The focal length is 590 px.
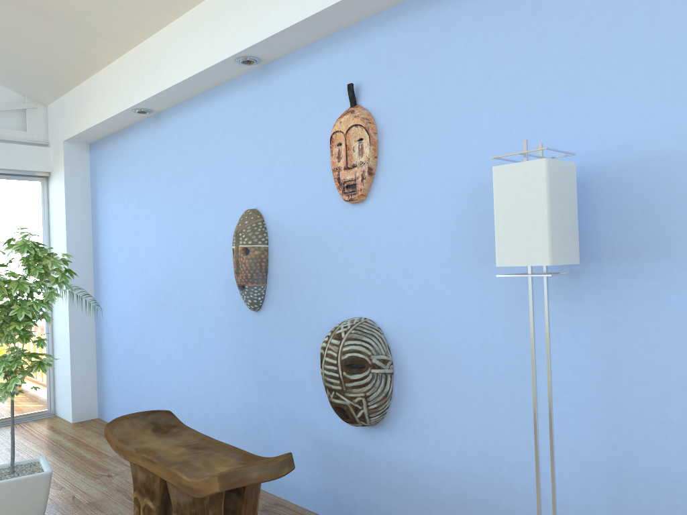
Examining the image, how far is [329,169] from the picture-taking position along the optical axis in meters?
2.69

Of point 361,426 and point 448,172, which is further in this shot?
point 361,426

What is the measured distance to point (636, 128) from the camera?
1718 mm

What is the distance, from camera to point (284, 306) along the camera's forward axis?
9.67ft

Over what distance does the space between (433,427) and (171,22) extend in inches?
101

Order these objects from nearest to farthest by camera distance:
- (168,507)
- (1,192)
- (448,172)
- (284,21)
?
(448,172)
(168,507)
(284,21)
(1,192)

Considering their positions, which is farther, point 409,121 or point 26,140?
point 26,140

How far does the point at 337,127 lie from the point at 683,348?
1556 mm

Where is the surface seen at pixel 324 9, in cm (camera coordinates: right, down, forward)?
(-8, -100, 239)

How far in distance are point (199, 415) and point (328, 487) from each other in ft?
3.83

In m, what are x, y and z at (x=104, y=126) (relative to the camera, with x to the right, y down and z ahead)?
(-1.69, -0.93, 4.21)

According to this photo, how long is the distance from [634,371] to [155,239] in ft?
10.2

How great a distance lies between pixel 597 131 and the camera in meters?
1.80

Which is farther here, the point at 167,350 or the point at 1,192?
the point at 1,192

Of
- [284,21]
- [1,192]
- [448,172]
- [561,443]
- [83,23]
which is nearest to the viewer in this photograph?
[561,443]

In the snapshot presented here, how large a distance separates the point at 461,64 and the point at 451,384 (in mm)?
1177

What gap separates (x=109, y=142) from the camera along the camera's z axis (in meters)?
4.48

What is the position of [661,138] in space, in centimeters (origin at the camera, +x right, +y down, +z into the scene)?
(89, -33, 167)

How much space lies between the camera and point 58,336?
4.81 meters

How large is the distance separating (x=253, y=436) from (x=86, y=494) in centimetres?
93

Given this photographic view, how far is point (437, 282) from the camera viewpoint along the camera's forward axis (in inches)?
88.7

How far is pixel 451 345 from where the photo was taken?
221cm

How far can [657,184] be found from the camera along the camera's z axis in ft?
5.51
